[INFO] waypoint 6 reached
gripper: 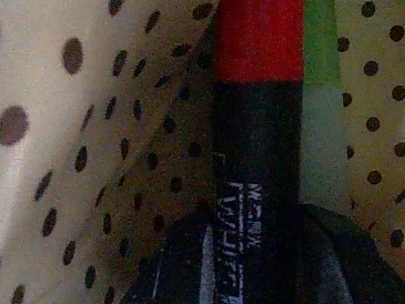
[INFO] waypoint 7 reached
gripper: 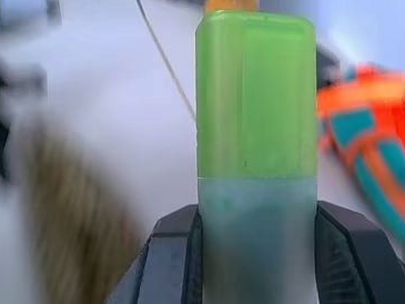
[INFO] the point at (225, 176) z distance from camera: 89 mm
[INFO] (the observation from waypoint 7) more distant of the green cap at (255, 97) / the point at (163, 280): the green cap at (255, 97)
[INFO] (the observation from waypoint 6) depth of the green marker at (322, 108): 110 mm
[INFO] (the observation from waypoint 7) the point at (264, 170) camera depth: 89 mm
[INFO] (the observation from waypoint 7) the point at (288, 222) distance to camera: 91 mm
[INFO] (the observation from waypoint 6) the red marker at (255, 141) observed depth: 89 mm
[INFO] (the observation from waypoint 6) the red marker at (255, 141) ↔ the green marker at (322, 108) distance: 31 mm
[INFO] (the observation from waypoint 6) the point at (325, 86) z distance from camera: 110 mm
